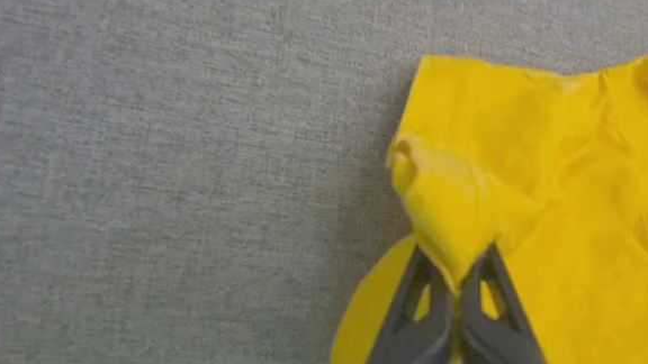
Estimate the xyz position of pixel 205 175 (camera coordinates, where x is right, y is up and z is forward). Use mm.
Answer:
(-31, 2, 158)

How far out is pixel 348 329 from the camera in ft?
0.47

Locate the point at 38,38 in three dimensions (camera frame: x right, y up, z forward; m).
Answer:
(-0.071, 0.036, 0.158)

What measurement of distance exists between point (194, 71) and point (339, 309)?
7.8 centimetres

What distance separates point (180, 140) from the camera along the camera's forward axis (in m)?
0.16

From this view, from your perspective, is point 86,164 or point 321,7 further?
point 321,7

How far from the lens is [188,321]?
0.15 metres

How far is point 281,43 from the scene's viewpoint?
0.560 feet

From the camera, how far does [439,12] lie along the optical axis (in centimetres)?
18.3

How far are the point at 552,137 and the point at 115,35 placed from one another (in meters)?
0.13

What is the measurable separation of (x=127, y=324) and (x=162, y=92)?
0.202ft

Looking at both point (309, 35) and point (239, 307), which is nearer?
point (239, 307)

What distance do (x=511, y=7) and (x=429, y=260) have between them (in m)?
0.13

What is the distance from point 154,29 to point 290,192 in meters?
0.06

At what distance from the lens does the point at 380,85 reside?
17.3 centimetres

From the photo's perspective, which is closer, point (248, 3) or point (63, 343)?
point (63, 343)

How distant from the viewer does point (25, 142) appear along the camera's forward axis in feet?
0.49

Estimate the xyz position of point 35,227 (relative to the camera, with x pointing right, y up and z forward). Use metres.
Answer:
(-0.068, -0.011, 0.147)

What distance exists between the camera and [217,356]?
0.15 m

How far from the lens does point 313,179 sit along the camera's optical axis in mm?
162
